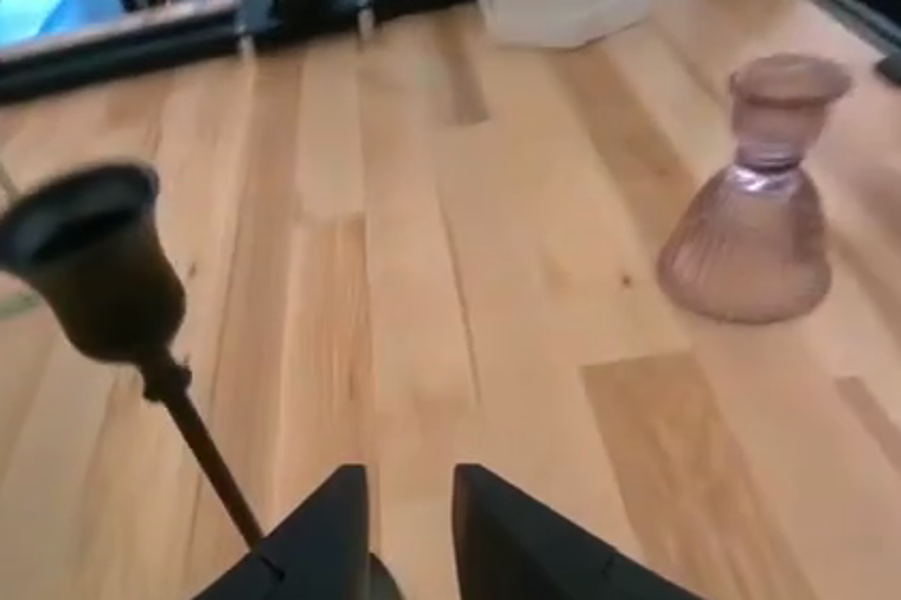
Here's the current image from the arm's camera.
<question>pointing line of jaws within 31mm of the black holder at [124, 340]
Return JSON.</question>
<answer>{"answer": false}</answer>
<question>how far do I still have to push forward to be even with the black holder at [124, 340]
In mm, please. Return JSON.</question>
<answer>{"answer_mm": 32}</answer>
